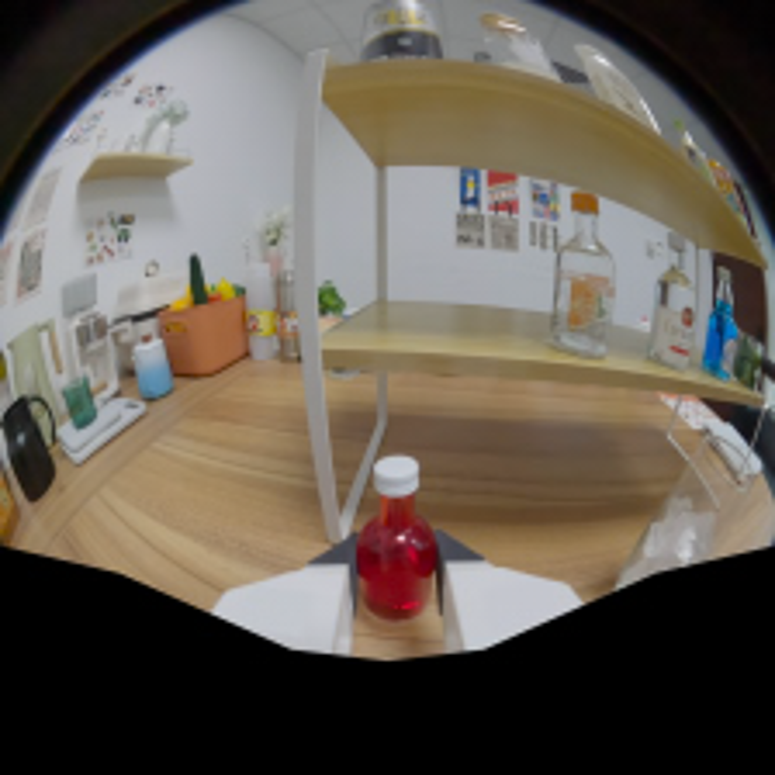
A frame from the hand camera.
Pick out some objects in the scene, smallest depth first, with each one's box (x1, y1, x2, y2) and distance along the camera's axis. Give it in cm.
1. clear glass bottle: [550, 190, 616, 360], 12.3 cm
2. wooden wall shelf: [322, 301, 765, 405], 17.0 cm
3. orange storage basket: [159, 298, 249, 377], 51.5 cm
4. clear glass bottle: [277, 270, 301, 363], 55.8 cm

